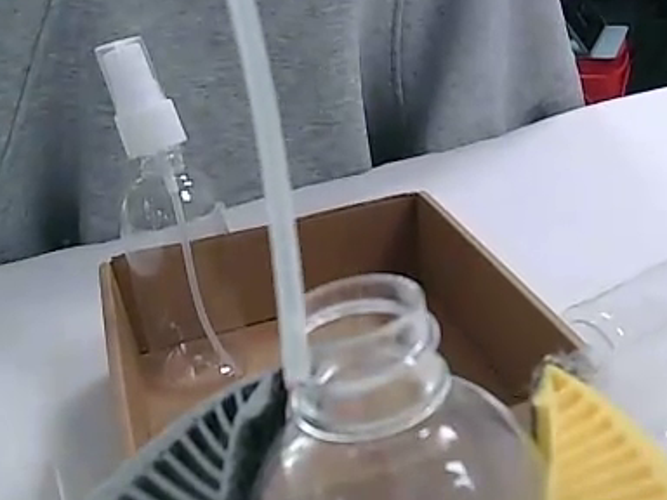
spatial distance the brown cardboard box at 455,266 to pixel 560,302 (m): 0.059
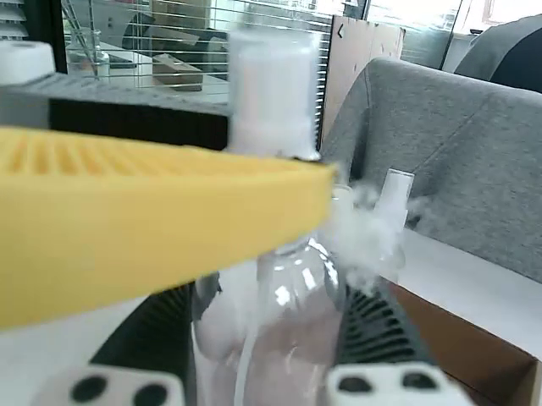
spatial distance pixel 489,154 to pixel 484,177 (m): 0.027
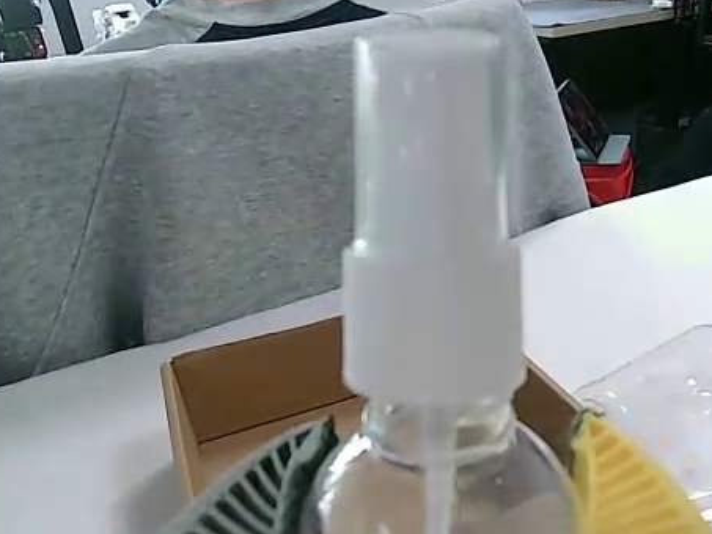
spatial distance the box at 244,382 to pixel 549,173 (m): 0.329
